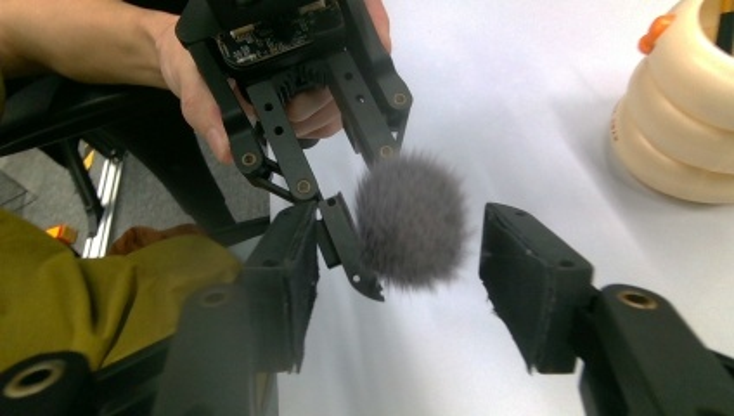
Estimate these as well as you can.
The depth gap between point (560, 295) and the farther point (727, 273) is 15.1 cm.
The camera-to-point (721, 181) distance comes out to 21.9 cm.
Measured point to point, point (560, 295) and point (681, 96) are 19.7 cm apart.
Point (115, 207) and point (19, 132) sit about 113.1 cm from each other.
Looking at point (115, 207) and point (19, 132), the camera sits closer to point (19, 132).
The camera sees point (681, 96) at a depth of 19.6 cm.
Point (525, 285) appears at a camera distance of 7.7 cm.
